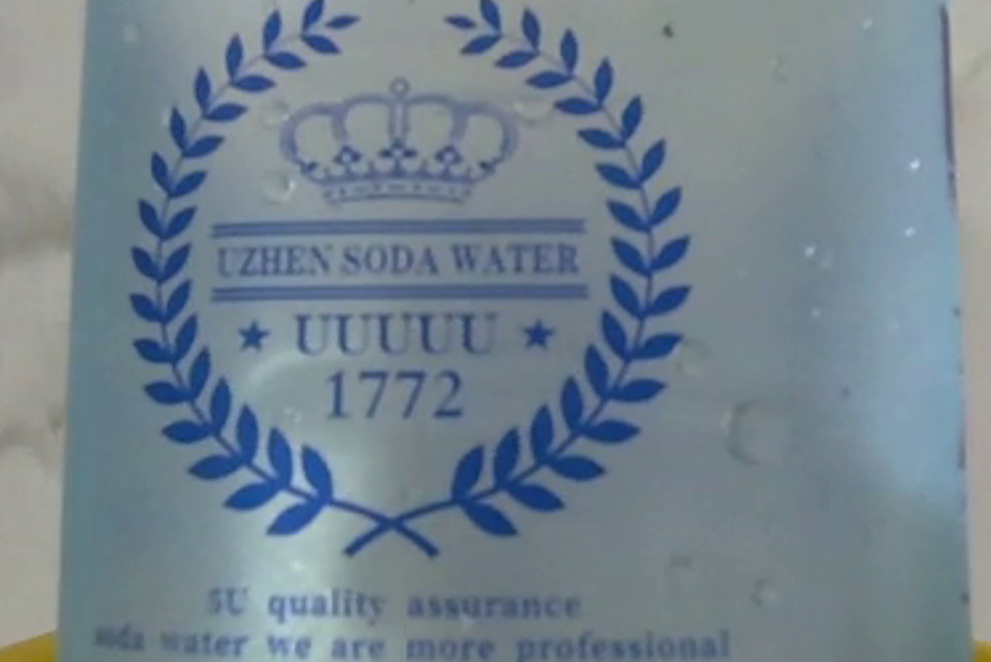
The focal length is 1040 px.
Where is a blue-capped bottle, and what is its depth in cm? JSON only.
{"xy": [516, 620], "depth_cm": 5.7}
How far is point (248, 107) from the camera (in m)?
0.062
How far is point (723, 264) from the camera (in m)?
0.061
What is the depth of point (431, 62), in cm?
6.2
